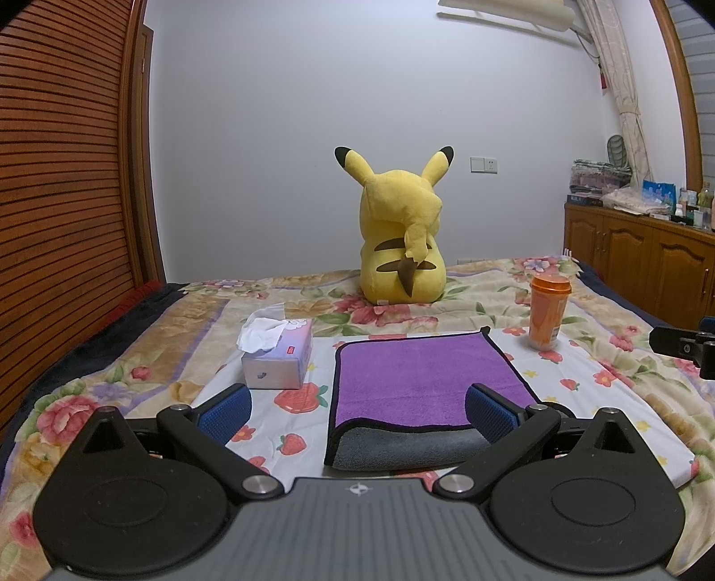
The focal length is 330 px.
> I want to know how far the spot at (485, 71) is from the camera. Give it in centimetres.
149.0 centimetres
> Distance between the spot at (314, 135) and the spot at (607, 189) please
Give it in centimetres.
167.4 centimetres
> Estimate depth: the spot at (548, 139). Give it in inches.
63.7 inches
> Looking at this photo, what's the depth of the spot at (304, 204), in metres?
1.742 metres
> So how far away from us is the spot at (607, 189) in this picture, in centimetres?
140.1 centimetres
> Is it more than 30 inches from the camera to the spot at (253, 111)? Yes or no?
Yes
